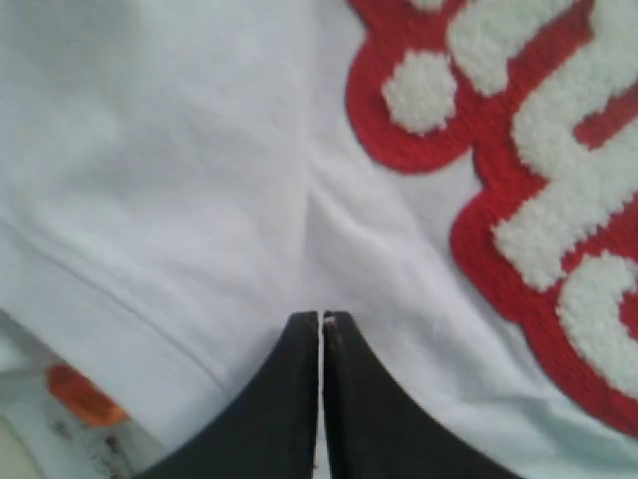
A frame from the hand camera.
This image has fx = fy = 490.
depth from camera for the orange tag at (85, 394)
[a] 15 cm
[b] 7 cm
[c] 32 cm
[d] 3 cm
a
